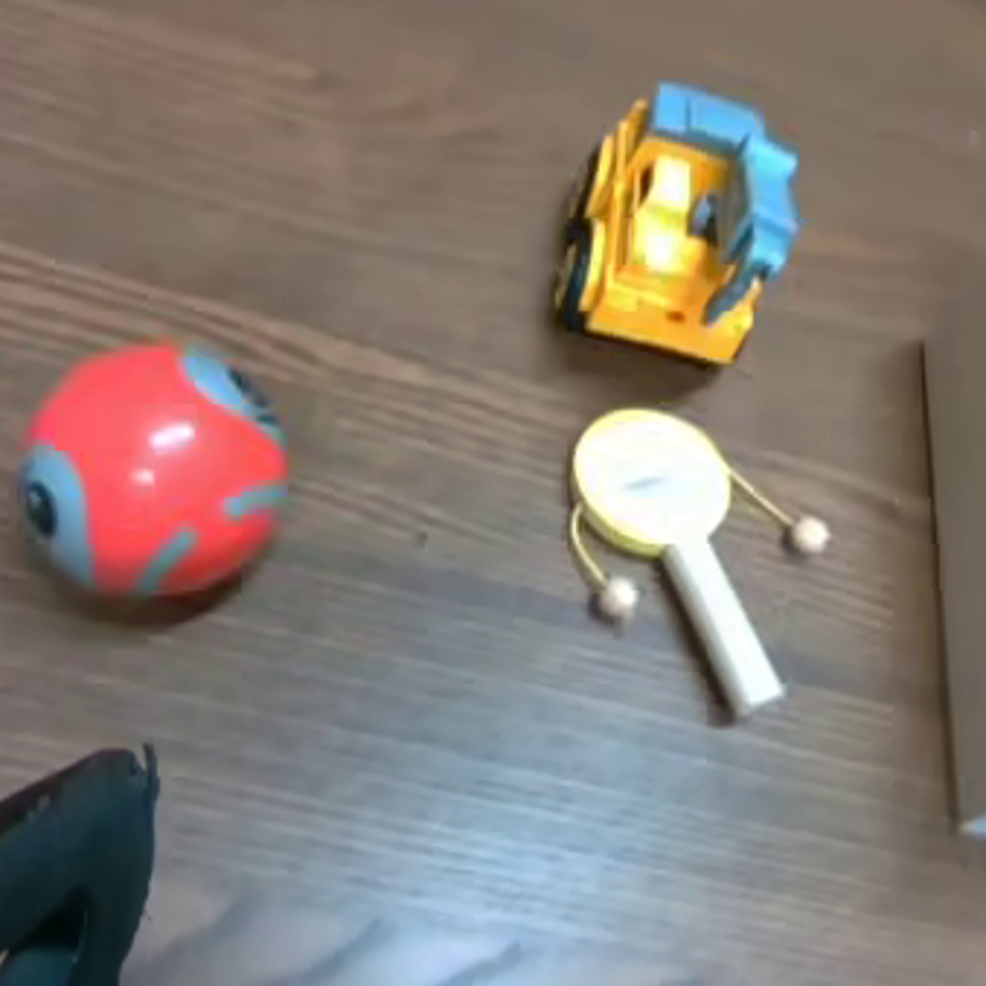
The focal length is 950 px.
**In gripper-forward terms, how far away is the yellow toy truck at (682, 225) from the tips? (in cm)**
22.0 centimeters

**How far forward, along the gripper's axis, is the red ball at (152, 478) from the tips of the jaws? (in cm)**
10.8 centimeters

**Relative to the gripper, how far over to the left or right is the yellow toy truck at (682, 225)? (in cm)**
1.9 centimeters to the right

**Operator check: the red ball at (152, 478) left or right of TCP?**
left

